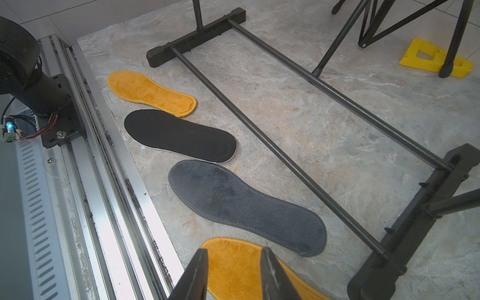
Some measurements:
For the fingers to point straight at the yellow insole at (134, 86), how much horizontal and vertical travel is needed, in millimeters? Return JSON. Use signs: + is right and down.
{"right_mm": -235, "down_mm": -53}
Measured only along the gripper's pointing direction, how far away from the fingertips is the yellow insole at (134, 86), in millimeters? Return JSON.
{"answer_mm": 359}
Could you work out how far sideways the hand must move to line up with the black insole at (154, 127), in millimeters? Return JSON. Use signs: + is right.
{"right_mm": -160}
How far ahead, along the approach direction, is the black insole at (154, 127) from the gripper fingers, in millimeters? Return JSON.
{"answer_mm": 263}
